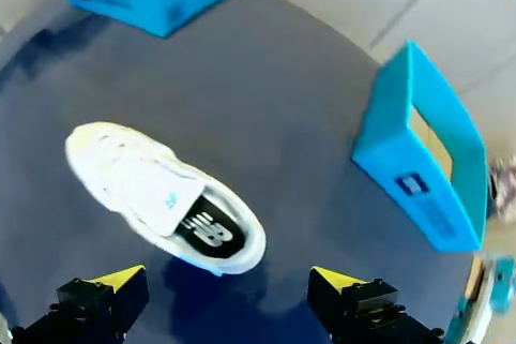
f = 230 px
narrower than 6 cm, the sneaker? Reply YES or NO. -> NO.
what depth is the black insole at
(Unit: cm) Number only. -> 25.8
